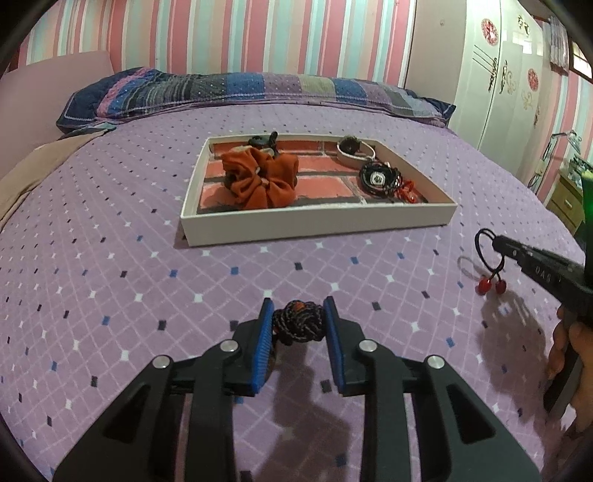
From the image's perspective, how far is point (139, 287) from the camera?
15.6 cm

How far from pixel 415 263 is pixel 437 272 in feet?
0.087

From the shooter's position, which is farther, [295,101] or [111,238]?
[295,101]

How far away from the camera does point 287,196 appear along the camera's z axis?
225 mm

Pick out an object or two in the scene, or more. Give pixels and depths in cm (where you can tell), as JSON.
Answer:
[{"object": "white tray", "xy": [315, 223], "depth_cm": 21.4}, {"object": "white wardrobe", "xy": [508, 82]}, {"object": "orange scrunchie", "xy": [259, 178], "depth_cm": 22.8}, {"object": "pink blanket", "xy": [55, 99]}, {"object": "long patchwork pillow", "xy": [259, 93], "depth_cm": 81.5}, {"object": "watch", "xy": [354, 150], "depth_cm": 39.4}]

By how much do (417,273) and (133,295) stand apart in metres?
0.256

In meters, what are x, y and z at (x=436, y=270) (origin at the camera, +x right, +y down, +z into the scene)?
(0.143, 0.028, 0.203)

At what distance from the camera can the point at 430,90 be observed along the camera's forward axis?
3.692 feet

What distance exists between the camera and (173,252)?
0.192 meters

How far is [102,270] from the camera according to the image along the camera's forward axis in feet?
0.524

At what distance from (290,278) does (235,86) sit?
96.3 cm

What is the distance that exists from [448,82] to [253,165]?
5.133ft

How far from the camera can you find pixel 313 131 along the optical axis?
20.02 inches

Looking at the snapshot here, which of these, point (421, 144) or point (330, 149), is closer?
point (330, 149)

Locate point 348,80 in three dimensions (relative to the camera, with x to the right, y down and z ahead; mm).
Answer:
(266, -843, 942)

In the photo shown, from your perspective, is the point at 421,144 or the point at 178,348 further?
the point at 421,144

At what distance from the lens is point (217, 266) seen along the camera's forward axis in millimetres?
185

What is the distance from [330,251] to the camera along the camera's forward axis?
21.1cm
